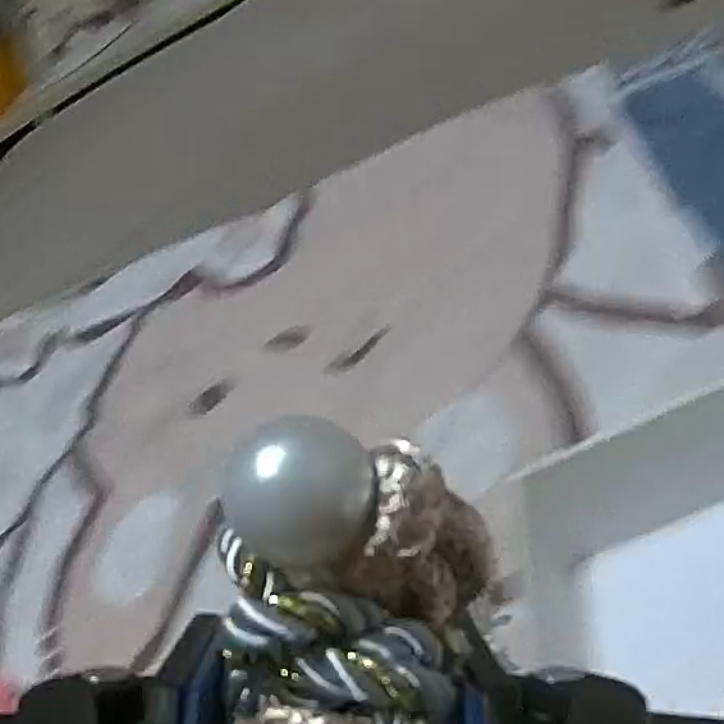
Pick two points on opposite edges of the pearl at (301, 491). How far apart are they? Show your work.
Physical size ≈ 1.7 cm
Endpoints: (242, 541), (360, 443)
Size in pixels = √((360 − 242)² + (541 − 443)²) = 153 px
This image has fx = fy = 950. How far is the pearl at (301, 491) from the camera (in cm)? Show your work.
Distance from the camera = focal length × physical size / size in pixels = 950 × 1.7 / 153 = 10.6 cm
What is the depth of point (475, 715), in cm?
10.2
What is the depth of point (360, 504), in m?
0.105
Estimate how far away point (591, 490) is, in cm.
30.1
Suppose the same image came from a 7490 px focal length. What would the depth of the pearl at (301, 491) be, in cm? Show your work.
Distance from the camera = focal length × physical size / size in pixels = 7490 × 1.7 / 153 = 83.2 cm
